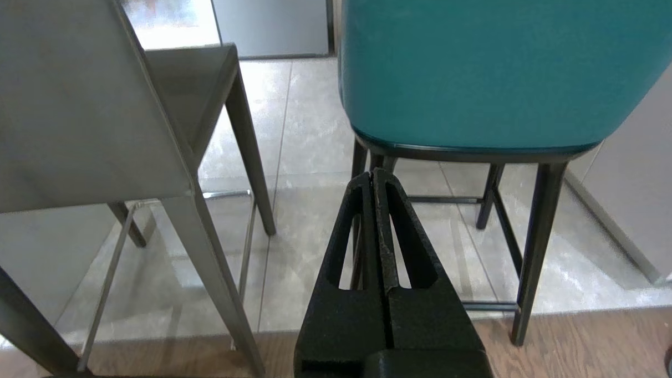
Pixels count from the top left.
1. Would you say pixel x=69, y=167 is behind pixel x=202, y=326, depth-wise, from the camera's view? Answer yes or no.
No.
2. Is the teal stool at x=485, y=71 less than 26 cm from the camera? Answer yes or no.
No.
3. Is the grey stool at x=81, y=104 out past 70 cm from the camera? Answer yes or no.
No.
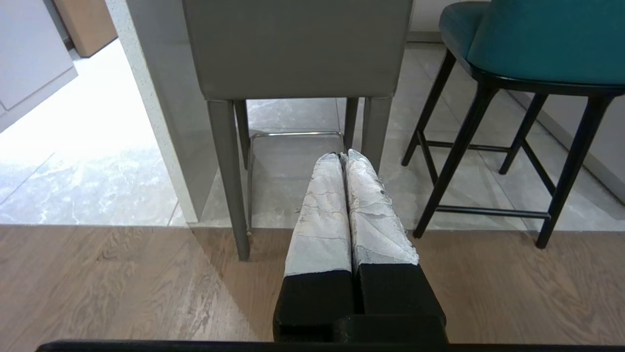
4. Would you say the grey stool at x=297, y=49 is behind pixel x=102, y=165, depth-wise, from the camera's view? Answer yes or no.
No.
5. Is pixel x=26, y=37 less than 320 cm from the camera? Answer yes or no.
Yes.
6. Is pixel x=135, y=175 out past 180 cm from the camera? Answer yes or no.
No.
